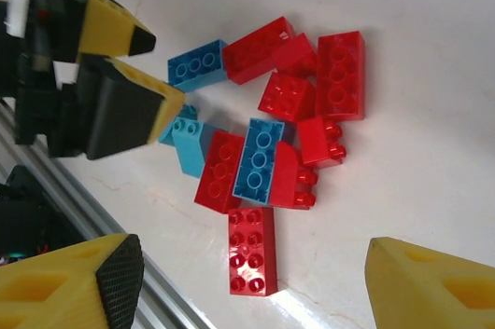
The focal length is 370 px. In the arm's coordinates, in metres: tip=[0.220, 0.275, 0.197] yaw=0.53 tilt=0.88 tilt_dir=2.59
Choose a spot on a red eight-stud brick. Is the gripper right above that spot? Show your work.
Red eight-stud brick: pixel (251, 251)
Going straight down, the gripper lands at: (385, 238)
Gap right in the image ≈ -0.094 m
Gap up in the image ≈ -0.011 m
Image right, in the arm's axes = (cos(yaw), sin(yaw)) = (cos(0.53), sin(0.53)) = (0.863, 0.506)
Image up, in the arm's axes = (-sin(yaw), cos(yaw)) = (-0.506, 0.863)
Move = gap right × image right + gap up × image up = -0.094 × (0.863, 0.506) + (-0.011) × (-0.506, 0.863) = (-0.076, -0.057) m
New position = tip + move = (0.220, 0.275) + (-0.076, -0.057) = (0.144, 0.218) m
Length of the move = √((-0.076)² + (-0.057)²) = 0.095 m
Lined up (within 0.02 m)? 0.095 ≥ 0.02, so no
